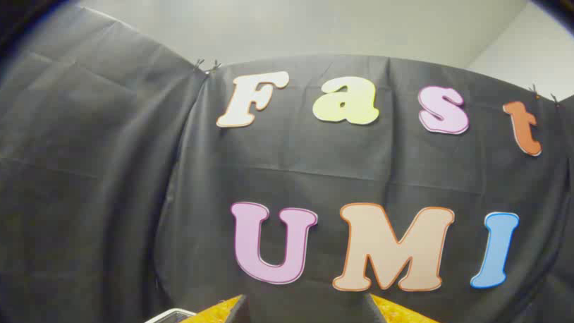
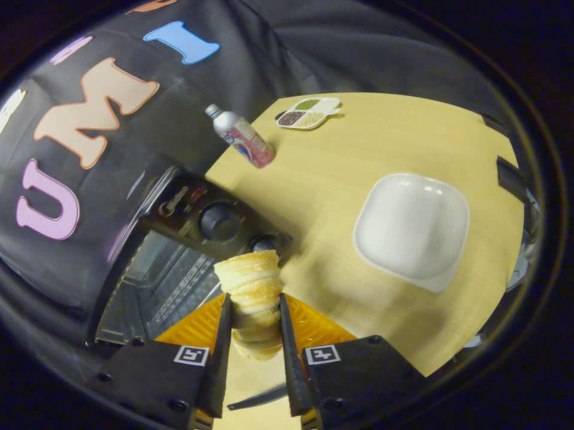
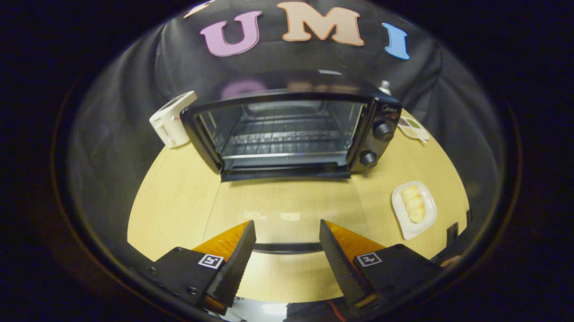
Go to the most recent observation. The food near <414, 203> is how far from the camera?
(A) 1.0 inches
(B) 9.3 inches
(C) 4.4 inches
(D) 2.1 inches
B

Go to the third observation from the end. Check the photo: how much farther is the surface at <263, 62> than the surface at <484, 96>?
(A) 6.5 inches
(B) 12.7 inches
B

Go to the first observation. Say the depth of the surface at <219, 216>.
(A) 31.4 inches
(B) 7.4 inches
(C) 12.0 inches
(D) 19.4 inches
A

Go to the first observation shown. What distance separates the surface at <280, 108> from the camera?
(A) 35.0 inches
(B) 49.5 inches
A

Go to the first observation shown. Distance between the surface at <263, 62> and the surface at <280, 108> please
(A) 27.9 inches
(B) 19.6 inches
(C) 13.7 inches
C

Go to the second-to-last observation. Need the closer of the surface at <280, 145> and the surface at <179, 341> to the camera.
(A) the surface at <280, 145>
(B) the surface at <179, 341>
B

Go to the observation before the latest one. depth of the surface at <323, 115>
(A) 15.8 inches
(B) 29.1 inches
A

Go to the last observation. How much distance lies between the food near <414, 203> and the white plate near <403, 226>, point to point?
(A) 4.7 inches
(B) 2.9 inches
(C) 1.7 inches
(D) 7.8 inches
B

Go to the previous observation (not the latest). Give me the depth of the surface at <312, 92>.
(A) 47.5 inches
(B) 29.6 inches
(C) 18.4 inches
B

